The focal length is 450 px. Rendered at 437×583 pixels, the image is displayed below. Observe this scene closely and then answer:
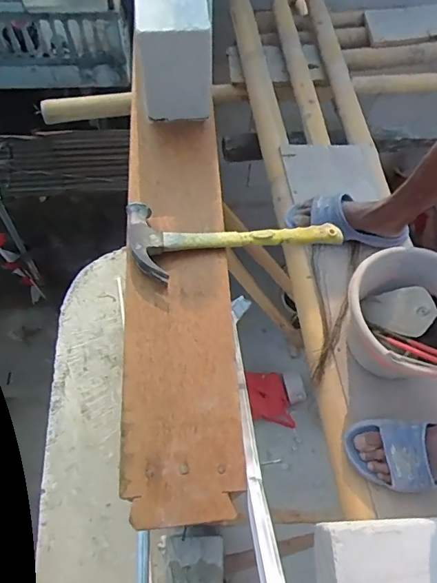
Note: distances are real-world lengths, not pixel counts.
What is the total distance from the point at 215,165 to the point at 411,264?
1.367ft

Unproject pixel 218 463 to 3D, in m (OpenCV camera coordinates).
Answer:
(0.000, 0.181, 0.470)

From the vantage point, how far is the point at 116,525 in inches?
83.71

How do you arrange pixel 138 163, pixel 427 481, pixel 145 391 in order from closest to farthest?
pixel 145 391
pixel 138 163
pixel 427 481

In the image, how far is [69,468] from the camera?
2221 millimetres

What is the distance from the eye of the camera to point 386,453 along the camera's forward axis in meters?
0.760

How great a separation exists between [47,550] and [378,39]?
2.442m

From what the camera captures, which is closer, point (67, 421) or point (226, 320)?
point (226, 320)

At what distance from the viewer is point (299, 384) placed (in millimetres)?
2552

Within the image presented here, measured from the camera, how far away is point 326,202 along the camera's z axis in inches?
37.90

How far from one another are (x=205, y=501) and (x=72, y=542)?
1981 mm

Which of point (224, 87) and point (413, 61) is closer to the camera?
point (224, 87)

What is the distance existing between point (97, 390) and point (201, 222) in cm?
201.4

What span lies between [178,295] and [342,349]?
0.445 m

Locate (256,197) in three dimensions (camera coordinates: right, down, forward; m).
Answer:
(0.212, -0.531, 2.517)

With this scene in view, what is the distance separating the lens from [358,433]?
2.578 feet

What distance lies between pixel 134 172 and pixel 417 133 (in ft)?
3.279

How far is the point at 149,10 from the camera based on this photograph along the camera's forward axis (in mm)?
588

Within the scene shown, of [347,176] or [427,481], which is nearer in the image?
[427,481]

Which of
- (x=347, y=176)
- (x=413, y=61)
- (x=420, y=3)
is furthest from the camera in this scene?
(x=420, y=3)

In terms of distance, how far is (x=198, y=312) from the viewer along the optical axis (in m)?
0.550

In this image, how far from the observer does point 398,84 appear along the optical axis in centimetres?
138.2

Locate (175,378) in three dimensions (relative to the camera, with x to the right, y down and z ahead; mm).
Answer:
(-49, 100, 511)
